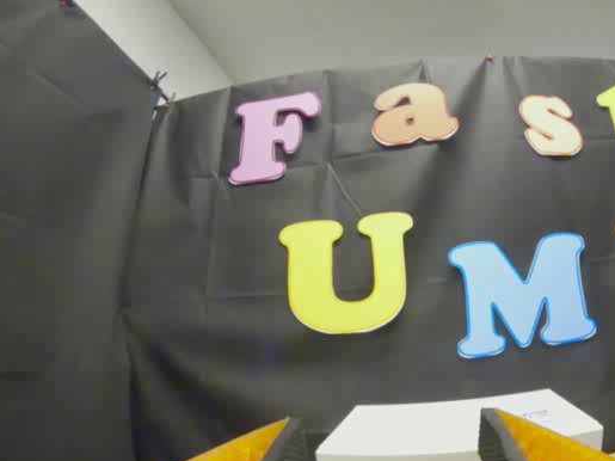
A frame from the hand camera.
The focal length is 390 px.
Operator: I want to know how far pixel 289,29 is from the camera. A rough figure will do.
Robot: 249 centimeters
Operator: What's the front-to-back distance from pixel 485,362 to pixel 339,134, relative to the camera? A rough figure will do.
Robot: 36 centimeters
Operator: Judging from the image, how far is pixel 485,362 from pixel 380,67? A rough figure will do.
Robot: 113 centimeters
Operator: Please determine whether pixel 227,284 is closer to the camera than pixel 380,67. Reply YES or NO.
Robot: YES
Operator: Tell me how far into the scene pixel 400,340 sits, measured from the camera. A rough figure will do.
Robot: 86 centimeters
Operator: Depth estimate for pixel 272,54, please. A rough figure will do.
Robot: 276 centimeters
